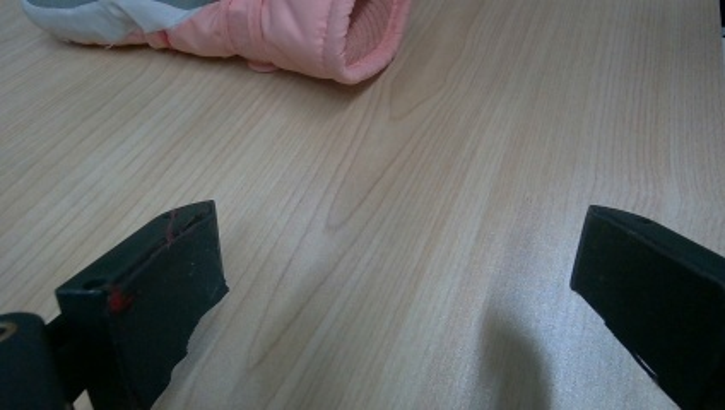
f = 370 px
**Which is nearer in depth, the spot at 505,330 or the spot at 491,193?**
spot at 505,330

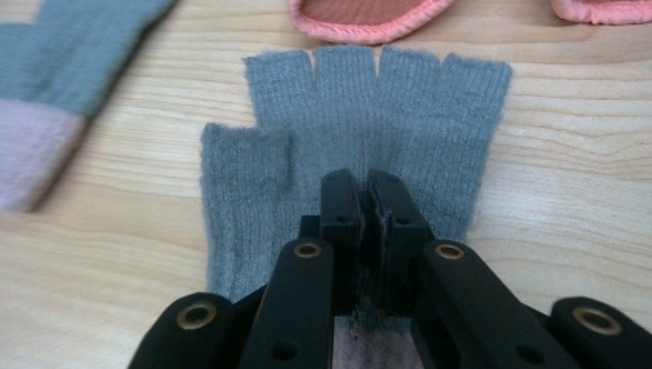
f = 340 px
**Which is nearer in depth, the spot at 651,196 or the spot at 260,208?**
spot at 260,208

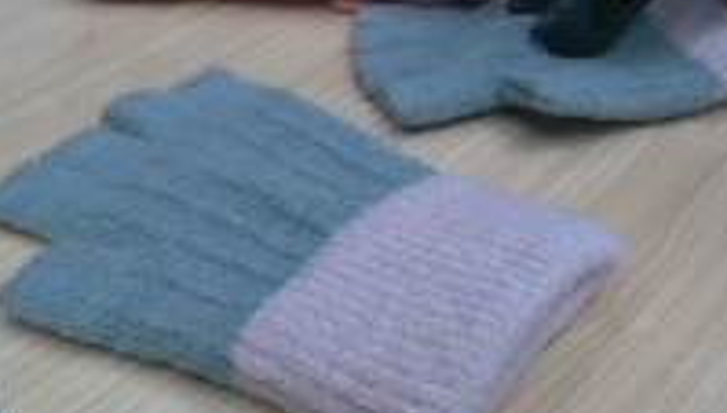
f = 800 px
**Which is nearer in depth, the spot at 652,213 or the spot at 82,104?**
spot at 652,213

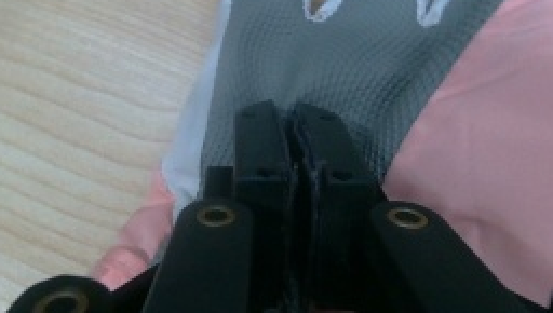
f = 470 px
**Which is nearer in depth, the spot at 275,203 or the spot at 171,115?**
spot at 275,203

